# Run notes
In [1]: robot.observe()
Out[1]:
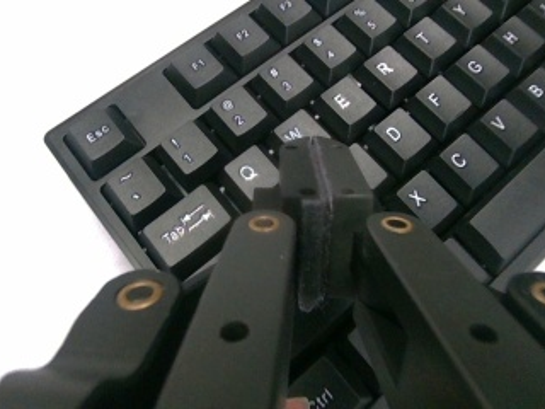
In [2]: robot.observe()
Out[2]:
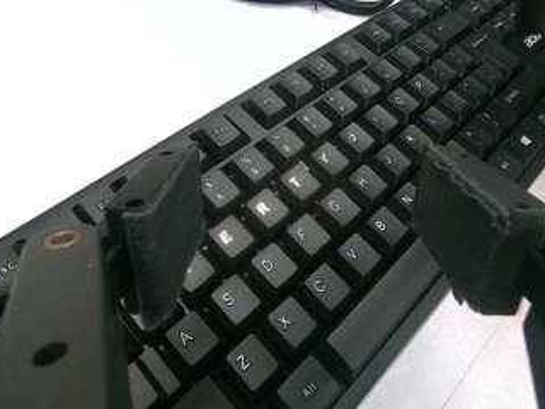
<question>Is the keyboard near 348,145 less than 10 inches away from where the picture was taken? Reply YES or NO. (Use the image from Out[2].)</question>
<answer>YES</answer>
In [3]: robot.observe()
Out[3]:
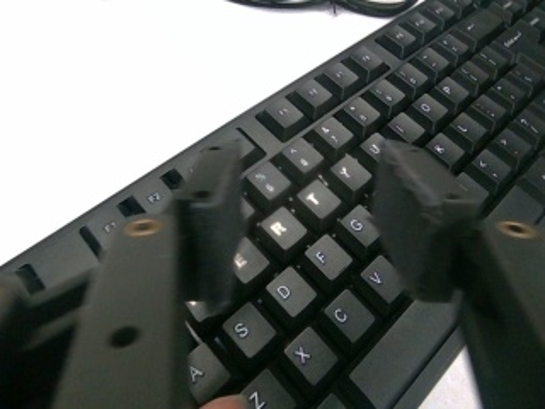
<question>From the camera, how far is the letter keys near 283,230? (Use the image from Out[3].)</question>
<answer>5.4 inches</answer>
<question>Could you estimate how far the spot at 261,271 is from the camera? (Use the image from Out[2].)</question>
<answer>5.4 inches</answer>
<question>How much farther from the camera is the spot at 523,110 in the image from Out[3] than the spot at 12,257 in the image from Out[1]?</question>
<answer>2.3 inches</answer>
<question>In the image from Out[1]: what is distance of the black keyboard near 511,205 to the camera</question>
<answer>4.1 inches</answer>
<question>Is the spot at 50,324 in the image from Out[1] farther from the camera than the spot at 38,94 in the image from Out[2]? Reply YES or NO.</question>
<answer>NO</answer>
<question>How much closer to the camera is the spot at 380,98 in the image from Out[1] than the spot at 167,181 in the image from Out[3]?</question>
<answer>1.2 inches</answer>
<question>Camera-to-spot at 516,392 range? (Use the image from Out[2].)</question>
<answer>5.7 inches</answer>
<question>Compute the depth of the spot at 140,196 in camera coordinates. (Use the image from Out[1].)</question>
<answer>4.2 inches</answer>
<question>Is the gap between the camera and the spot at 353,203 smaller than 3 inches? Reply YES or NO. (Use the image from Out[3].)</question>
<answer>NO</answer>
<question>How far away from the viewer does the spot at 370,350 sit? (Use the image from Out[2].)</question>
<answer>5.1 inches</answer>
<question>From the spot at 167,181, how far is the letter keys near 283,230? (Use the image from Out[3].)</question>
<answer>2.0 inches</answer>
